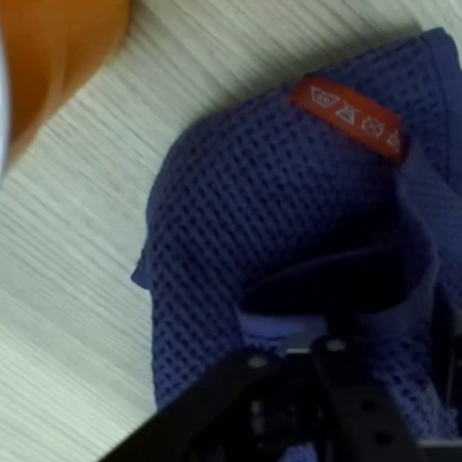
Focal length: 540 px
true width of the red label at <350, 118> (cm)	1.2
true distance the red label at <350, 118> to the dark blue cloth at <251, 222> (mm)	46
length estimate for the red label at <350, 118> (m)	0.037
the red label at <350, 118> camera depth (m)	0.165
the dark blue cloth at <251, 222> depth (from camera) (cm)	18.1
